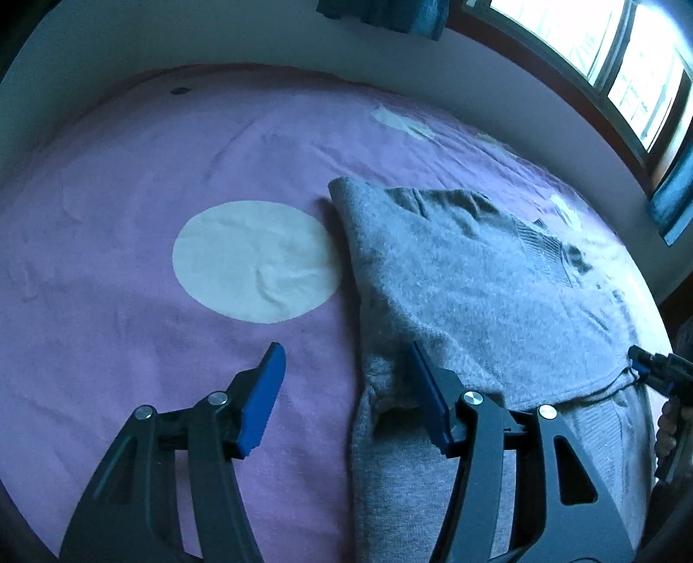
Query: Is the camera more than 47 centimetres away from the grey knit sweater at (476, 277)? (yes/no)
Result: no
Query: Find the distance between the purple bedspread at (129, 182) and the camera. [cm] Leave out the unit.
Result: 16.9
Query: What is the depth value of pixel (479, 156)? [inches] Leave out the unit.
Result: 15.0
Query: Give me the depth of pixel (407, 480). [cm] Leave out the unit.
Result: 9.4
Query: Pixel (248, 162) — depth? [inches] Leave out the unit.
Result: 8.4
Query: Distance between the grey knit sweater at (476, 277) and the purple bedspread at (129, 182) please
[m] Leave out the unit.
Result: 0.311
